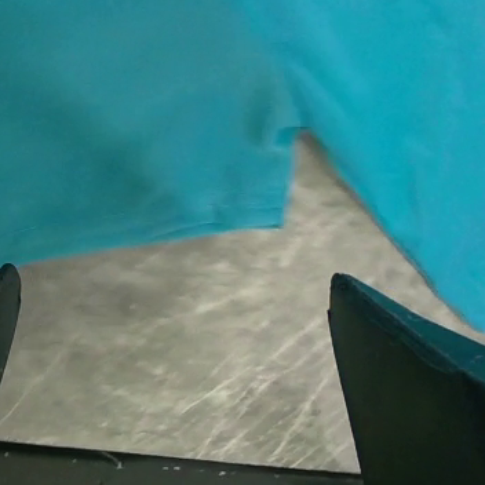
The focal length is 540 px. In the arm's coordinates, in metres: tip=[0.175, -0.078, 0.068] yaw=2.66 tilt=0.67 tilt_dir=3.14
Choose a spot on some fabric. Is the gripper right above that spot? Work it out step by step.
Fabric: pixel (120, 50)
Going straight down, the gripper lands at: (90, 201)
Gap right in the image: about 0.013 m
Gap up in the image: about 0.050 m
Image right, in the arm's axes = (cos(yaw), sin(yaw)) = (cos(2.66), sin(2.66)) = (-0.886, 0.463)
Image up, in the arm's axes = (-sin(yaw), cos(yaw)) = (-0.463, -0.886)
Move = gap right * image right + gap up * image up = 0.013 * (-0.886, 0.463) + 0.050 * (-0.463, -0.886) = (-0.035, -0.038) m
Target = tip + move = (0.175, -0.078) + (-0.035, -0.038) = (0.140, -0.116) m
Distance to move = sqrt((-0.035)^2 + (-0.038)^2) = 0.052 m
Lined up (within 0.02 m)? 0.052 >= 0.02, so no
